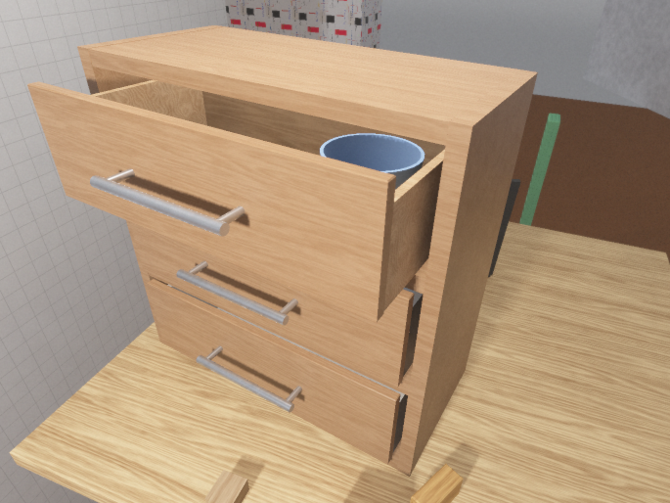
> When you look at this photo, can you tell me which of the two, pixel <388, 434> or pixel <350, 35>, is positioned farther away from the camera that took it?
Pixel <350, 35>
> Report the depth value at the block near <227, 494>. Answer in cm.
52.6 centimeters
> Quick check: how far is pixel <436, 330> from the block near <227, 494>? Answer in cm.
31.0 centimeters
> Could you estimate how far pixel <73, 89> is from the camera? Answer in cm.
81.4 centimeters
